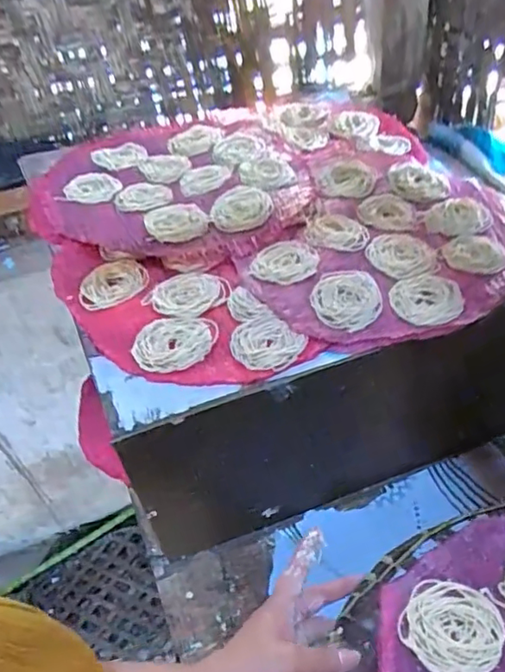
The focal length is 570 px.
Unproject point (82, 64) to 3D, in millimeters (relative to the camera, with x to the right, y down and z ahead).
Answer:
(-282, -436, 1161)

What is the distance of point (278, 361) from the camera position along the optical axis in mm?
567

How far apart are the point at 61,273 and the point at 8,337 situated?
542mm

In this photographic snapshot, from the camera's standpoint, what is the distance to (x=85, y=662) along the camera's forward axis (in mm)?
271

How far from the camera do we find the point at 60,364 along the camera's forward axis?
4.149ft

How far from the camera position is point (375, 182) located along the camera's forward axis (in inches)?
30.98

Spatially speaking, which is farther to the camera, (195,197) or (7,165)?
(7,165)

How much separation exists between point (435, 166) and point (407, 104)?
49.3 centimetres

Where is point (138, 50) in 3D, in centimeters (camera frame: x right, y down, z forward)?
(-19.4, -47.9, 120.9)

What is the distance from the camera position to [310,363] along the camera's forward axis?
1.848 ft

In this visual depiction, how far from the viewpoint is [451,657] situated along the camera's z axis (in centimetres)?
35.1

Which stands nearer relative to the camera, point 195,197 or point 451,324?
point 451,324

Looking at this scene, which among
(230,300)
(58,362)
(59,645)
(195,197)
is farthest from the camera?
(58,362)

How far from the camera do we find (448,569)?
0.408 meters

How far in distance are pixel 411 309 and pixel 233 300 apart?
186 millimetres

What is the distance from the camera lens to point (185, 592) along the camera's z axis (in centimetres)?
63.0

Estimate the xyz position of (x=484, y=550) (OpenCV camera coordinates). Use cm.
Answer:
(18.8, 17.2, 41.9)

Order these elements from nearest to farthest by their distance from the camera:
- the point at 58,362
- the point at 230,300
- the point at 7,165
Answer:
the point at 230,300 → the point at 7,165 → the point at 58,362

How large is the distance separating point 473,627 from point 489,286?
1.220 feet

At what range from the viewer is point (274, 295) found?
629mm

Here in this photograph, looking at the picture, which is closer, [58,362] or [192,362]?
[192,362]

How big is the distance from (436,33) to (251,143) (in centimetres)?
50.5

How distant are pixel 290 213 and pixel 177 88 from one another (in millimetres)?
602
